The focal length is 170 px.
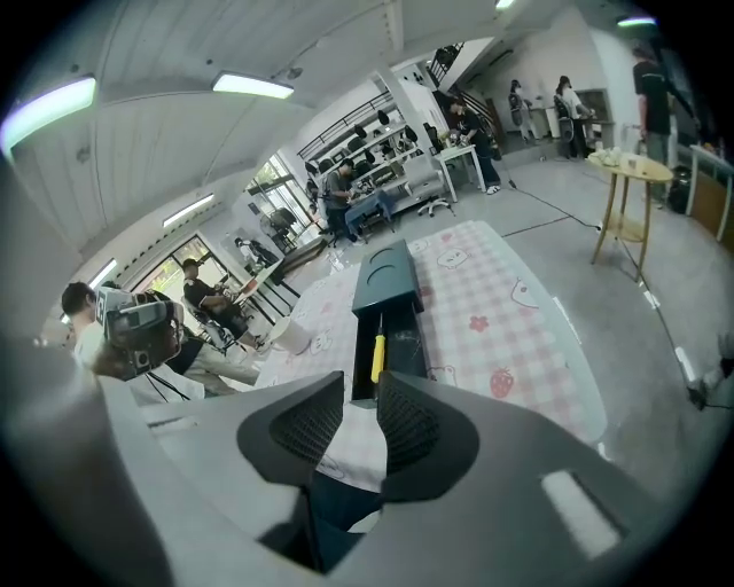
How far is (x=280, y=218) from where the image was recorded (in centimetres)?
546.5

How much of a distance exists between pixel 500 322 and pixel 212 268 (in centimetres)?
621.7

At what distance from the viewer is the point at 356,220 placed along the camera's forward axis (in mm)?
2862

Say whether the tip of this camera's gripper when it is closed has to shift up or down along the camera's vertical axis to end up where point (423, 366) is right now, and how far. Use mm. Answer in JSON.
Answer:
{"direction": "down", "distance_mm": 77}

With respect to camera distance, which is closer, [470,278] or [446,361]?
[446,361]

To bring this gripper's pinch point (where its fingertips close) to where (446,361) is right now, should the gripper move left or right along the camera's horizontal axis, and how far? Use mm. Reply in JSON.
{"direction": "right", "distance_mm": 149}

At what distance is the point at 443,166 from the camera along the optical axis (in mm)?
2058

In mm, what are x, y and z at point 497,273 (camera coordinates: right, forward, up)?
(294, 323, 38)

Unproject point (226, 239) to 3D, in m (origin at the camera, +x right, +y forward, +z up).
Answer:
(-3.975, 4.264, 1.526)

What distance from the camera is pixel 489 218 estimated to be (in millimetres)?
1662

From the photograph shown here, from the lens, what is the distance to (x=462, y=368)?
240 millimetres

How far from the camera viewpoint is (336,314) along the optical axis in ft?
1.765

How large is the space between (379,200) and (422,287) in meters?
2.393

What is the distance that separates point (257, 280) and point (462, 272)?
2405mm

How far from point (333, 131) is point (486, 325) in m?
7.860

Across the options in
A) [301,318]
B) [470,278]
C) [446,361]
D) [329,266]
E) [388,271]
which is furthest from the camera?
[329,266]

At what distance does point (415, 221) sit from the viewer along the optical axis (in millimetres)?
2581

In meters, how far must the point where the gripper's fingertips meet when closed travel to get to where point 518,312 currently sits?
0.312

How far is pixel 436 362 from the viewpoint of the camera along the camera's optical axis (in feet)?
0.894

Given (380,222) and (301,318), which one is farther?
(380,222)

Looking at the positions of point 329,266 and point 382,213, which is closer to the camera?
point 382,213

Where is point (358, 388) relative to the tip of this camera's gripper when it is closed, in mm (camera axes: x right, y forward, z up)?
(1, 168, -113)

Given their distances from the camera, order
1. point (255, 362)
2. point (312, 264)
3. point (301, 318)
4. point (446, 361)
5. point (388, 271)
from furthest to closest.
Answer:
1. point (312, 264)
2. point (255, 362)
3. point (301, 318)
4. point (388, 271)
5. point (446, 361)

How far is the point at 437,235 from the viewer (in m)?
0.550

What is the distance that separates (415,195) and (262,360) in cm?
344.1

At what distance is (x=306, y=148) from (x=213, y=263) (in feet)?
17.687

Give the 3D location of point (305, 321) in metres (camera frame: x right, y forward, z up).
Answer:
(-0.204, 0.611, -0.112)
